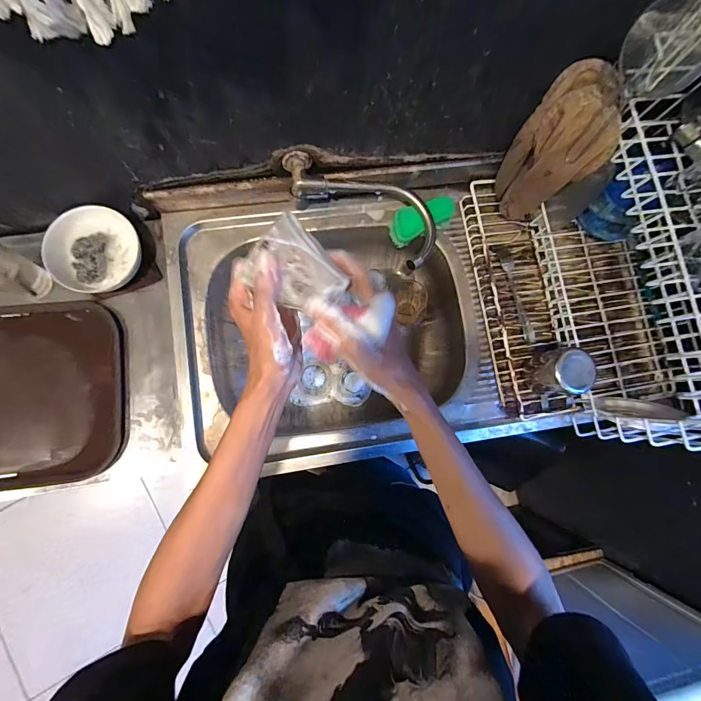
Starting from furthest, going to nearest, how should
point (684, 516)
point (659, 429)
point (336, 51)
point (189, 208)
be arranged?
point (684, 516)
point (189, 208)
point (659, 429)
point (336, 51)

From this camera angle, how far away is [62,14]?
0.938 ft

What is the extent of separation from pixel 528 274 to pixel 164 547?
0.717 m

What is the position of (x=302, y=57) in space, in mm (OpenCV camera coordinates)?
(-57, -345, 428)

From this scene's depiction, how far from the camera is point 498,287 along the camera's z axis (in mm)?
668

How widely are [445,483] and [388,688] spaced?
0.161m

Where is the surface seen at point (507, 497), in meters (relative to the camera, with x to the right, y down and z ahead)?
(0.576, 0.540, 1.337)

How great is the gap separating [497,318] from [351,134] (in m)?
0.394

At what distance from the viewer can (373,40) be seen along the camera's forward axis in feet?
1.355

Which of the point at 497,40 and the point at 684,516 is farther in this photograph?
the point at 684,516

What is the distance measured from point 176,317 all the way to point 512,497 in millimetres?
1292

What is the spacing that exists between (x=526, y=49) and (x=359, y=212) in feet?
1.092

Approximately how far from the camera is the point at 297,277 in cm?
32.1

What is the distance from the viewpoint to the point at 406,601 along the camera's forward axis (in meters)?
0.335

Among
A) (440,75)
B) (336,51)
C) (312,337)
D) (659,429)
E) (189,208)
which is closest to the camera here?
(312,337)

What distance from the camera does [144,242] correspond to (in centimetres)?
66.6

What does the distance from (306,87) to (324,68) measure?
0.034 meters

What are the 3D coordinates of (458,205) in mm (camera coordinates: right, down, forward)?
(209, -280, 702)

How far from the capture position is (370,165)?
2.041 feet

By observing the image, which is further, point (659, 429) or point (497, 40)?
point (659, 429)

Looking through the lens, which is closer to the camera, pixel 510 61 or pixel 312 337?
pixel 312 337

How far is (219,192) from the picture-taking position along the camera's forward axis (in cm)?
61.3

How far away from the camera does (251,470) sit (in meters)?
0.352
